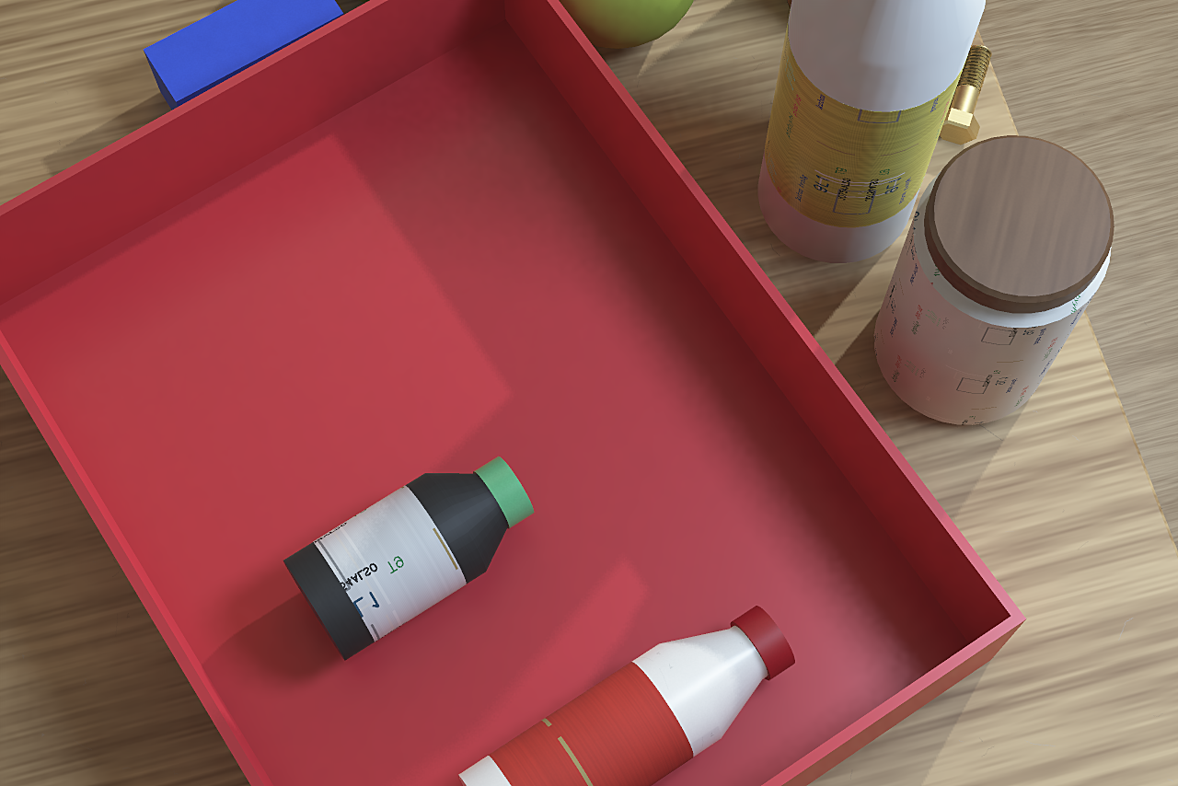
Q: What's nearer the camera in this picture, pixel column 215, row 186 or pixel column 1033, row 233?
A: pixel column 1033, row 233
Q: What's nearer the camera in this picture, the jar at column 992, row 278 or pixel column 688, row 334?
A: jar at column 992, row 278
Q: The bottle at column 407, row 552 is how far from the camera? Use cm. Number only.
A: 83.5
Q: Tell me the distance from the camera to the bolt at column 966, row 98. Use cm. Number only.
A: 95.7
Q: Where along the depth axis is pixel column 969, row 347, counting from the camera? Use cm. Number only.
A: 82.5
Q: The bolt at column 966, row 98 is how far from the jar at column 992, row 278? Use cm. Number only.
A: 20.2
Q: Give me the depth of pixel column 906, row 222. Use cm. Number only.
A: 94.4
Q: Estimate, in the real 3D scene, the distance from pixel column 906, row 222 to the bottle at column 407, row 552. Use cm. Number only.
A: 29.7
